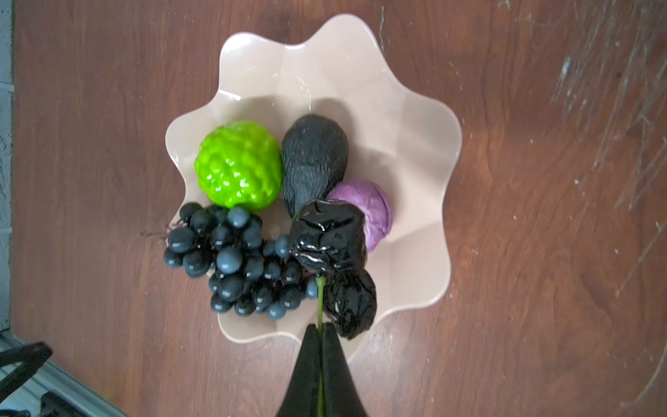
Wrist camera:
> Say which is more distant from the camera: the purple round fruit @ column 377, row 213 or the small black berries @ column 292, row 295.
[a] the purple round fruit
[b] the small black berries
b
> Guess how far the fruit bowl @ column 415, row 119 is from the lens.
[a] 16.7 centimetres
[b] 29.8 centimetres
a
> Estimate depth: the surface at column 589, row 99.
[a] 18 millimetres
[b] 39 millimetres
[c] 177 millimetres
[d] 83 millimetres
c
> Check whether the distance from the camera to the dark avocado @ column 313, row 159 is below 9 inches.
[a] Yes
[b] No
a
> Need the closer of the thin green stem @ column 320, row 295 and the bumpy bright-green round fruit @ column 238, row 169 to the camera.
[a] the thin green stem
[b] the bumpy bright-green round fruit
a
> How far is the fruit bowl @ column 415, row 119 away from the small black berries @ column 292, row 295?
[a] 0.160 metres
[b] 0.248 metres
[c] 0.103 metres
a
